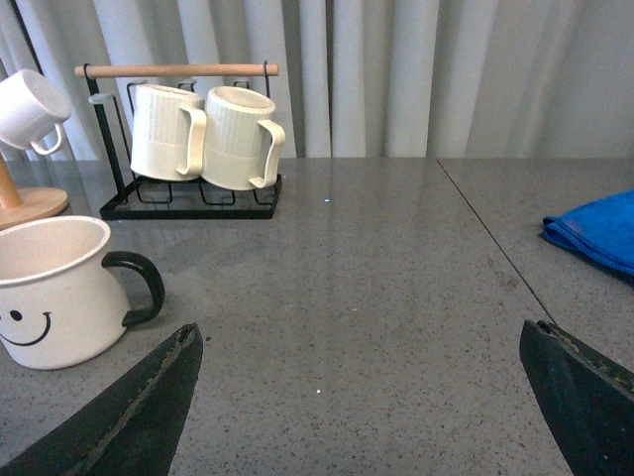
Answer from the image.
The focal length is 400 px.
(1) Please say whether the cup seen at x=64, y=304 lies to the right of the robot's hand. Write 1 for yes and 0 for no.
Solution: 0
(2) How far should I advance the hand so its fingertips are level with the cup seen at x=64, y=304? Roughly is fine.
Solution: 13 cm
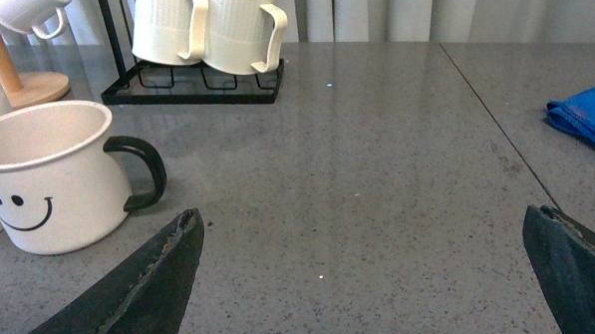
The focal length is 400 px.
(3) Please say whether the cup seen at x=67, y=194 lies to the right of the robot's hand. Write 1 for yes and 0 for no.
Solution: 0
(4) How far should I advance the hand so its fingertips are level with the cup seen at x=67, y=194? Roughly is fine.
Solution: 13 cm
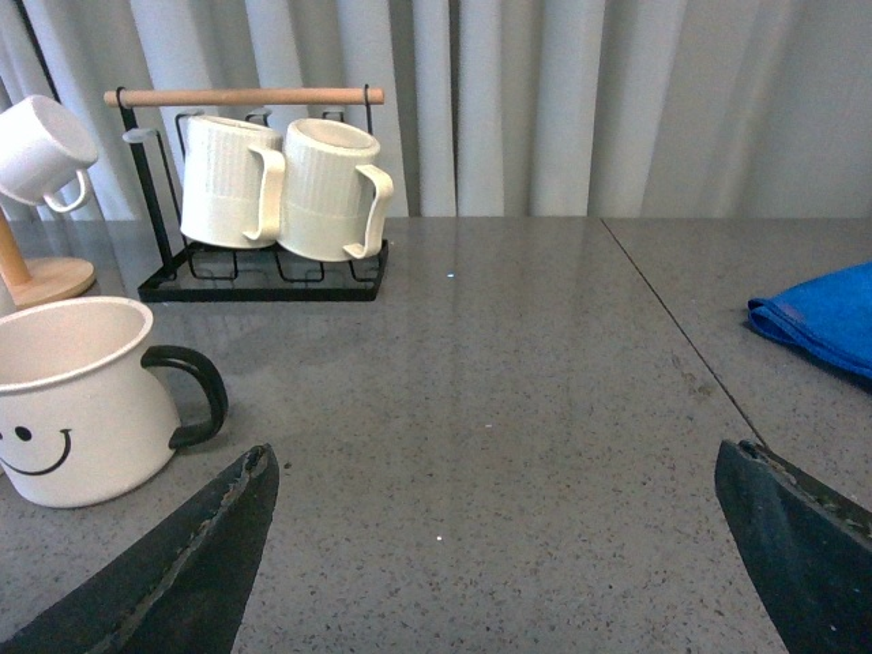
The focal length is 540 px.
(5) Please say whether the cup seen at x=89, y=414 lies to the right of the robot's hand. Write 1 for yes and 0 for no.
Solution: 0
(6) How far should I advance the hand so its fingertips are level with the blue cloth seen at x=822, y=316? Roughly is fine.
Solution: 30 cm
